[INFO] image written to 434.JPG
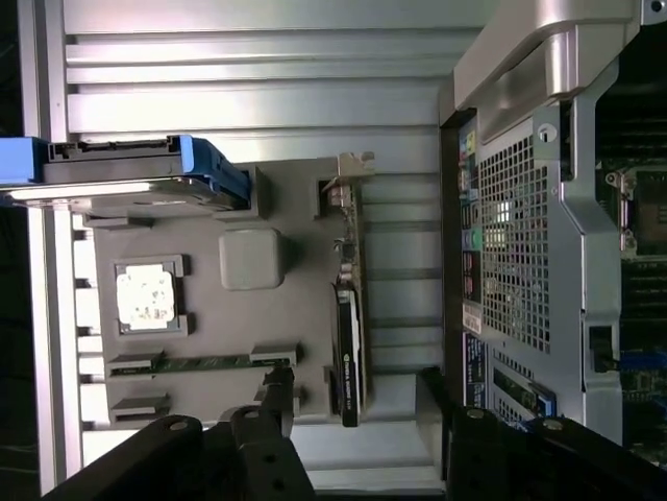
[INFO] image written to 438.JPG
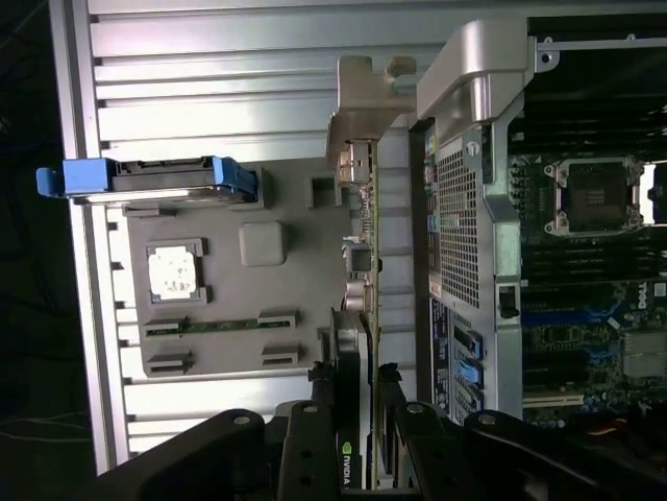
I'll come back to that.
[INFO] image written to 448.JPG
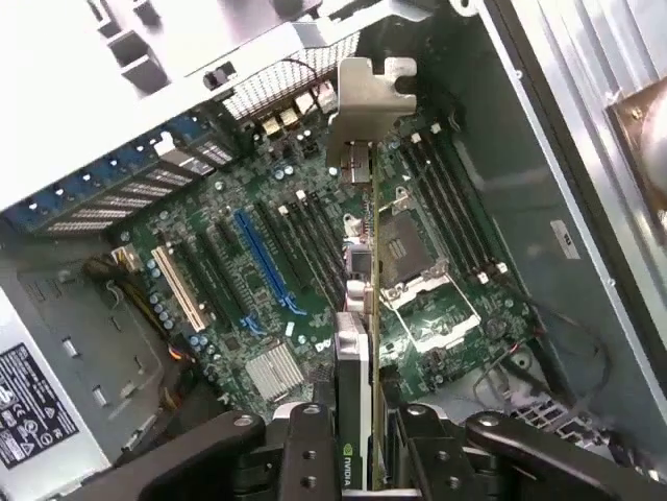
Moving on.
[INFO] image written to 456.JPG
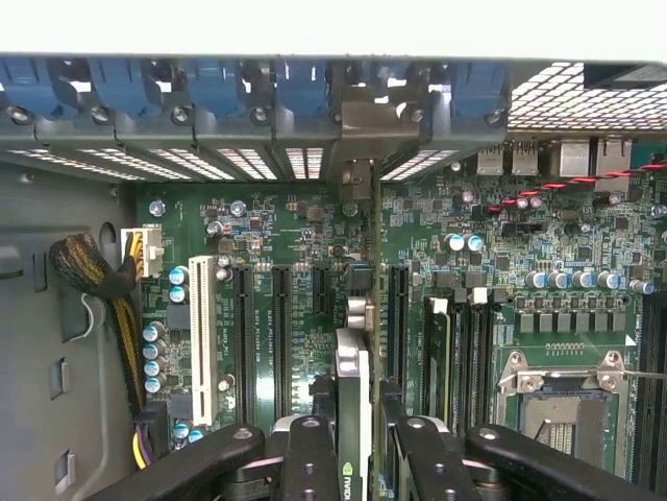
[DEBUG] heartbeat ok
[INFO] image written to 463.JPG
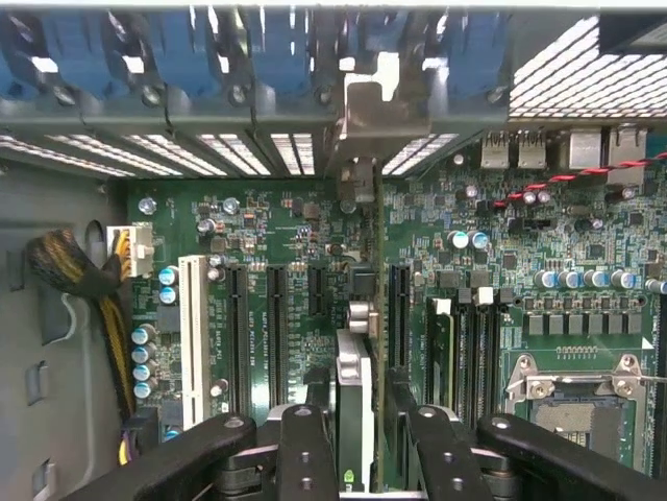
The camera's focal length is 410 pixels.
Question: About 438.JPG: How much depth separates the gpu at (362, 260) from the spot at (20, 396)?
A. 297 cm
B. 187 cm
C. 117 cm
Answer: C

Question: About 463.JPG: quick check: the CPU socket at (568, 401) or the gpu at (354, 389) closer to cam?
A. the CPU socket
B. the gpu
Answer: B

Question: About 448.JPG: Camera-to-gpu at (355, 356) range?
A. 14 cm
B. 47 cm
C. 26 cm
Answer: A

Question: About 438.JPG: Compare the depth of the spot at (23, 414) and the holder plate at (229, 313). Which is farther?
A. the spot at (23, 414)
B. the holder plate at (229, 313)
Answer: A

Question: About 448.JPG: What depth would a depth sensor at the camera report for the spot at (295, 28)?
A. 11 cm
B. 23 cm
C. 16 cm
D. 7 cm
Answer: B

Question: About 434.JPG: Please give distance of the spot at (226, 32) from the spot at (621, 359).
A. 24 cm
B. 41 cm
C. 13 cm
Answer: B

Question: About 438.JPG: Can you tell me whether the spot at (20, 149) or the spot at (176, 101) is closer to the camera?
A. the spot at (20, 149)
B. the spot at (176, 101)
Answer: B

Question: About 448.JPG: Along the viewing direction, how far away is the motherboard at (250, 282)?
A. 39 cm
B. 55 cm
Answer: A

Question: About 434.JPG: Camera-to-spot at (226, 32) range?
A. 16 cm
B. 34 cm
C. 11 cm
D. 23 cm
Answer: B

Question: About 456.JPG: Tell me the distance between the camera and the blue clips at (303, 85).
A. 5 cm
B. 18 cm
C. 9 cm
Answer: C

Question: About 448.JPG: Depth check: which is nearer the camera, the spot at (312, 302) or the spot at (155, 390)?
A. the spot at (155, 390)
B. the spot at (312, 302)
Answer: A

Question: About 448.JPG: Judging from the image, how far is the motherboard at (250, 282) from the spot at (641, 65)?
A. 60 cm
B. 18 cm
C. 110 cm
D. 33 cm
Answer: D

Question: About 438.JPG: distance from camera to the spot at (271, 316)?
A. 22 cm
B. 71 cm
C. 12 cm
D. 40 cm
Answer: D

